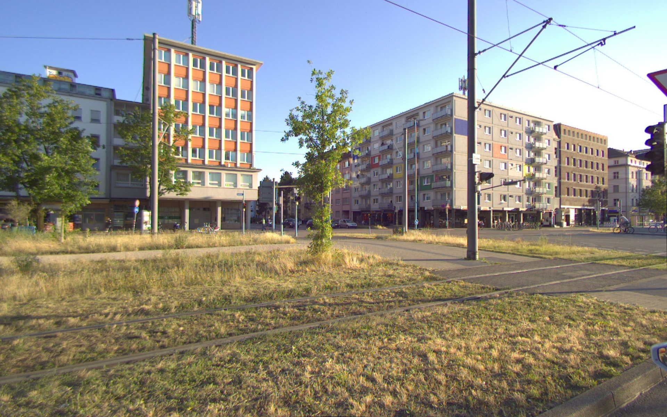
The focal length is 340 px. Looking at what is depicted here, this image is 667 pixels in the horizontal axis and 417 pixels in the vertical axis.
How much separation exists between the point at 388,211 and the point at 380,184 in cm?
811

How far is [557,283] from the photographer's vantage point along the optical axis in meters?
7.63

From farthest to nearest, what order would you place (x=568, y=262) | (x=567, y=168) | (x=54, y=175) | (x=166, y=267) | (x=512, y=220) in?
(x=567, y=168) > (x=512, y=220) > (x=54, y=175) > (x=568, y=262) > (x=166, y=267)

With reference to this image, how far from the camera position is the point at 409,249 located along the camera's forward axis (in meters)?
13.7

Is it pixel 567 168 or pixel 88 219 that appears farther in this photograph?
pixel 567 168

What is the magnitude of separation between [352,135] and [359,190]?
2605 inches

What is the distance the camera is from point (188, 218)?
49381mm

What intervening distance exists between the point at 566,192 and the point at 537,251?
7250 centimetres

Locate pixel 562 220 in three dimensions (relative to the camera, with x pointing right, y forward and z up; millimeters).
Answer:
(47129, 71071, -1975)

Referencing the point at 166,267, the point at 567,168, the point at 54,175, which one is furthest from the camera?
the point at 567,168

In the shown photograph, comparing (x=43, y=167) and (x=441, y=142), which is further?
(x=441, y=142)

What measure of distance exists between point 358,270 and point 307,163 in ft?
11.2

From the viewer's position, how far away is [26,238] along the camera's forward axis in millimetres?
14613

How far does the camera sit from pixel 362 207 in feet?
251

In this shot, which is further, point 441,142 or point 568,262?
point 441,142

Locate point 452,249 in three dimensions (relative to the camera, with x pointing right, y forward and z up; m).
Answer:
(4.70, 13.86, -1.51)

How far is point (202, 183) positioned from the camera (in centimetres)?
4403

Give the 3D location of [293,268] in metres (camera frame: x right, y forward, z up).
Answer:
(-1.14, 9.17, -1.49)

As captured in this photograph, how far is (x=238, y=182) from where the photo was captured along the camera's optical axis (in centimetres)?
4637

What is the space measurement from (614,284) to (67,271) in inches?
516

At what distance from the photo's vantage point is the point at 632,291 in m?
6.72

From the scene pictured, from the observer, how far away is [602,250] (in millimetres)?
14145

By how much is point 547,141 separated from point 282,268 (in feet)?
249
